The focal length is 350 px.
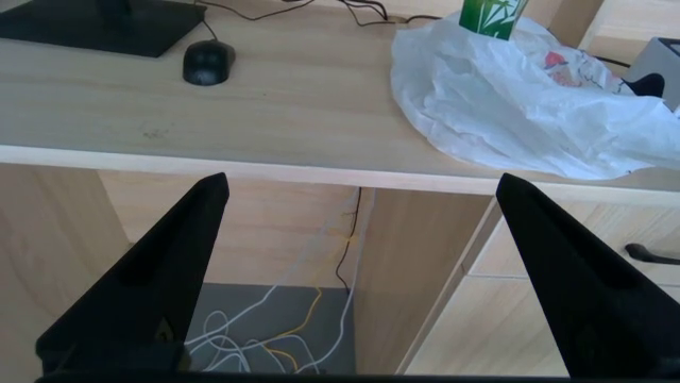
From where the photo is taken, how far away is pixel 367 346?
0.907 metres

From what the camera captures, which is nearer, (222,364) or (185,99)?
(185,99)

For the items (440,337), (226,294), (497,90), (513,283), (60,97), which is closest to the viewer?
(497,90)

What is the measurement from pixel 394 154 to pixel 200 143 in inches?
6.75

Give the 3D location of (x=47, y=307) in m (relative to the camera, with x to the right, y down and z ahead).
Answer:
(-0.631, 0.237, 0.748)

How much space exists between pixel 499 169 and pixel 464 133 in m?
0.045

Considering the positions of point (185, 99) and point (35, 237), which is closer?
point (185, 99)

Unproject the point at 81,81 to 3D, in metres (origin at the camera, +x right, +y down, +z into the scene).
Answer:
(-0.269, -0.120, 0.360)

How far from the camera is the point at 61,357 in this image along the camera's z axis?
0.203ft

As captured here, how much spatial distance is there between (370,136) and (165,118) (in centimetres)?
19.3

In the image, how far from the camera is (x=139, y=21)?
0.470 metres

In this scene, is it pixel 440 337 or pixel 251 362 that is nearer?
pixel 440 337

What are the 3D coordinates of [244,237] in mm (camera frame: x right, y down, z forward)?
(-281, 119, 1029)

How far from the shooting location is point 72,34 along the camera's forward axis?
427mm

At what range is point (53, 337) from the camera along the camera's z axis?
0.210 feet

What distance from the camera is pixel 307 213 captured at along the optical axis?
3.164ft

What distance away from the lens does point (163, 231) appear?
91 millimetres

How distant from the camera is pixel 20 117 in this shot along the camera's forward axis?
0.302m

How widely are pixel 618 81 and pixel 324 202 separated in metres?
0.664

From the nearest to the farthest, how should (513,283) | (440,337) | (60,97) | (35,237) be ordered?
(60,97) < (513,283) < (440,337) < (35,237)

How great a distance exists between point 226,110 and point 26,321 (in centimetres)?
70.9

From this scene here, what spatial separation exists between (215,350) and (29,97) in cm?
90.3

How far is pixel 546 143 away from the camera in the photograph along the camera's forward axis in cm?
28.5
